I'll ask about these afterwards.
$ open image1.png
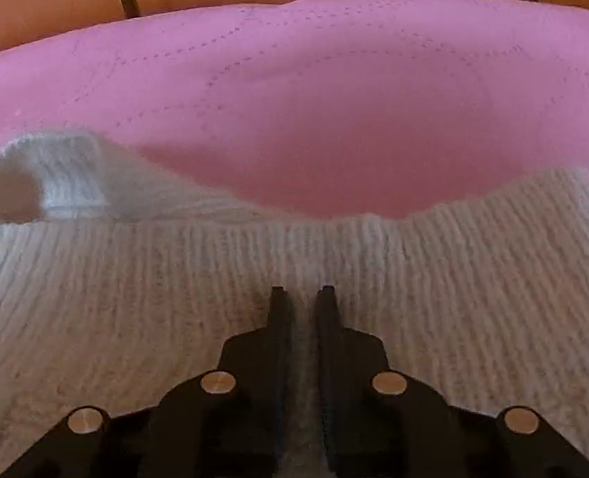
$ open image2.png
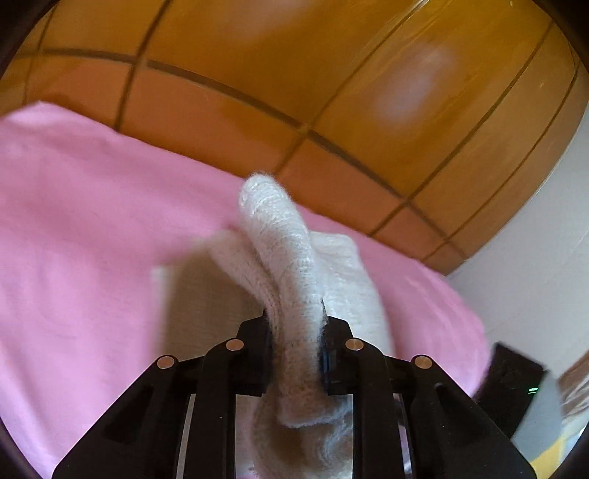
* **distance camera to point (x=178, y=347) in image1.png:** 4.8 inches.
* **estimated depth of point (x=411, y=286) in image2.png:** 23.9 inches.
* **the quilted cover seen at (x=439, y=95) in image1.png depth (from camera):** 8.8 inches.
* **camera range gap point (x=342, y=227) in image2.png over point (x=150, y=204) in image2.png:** 13.5 inches.
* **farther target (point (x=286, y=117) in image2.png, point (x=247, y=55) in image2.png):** Point (x=286, y=117) in image2.png.
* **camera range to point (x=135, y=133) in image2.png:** 13.5 inches.
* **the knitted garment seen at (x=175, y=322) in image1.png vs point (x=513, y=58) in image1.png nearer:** The knitted garment seen at (x=175, y=322) in image1.png.
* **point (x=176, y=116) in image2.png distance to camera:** 13.6 inches.
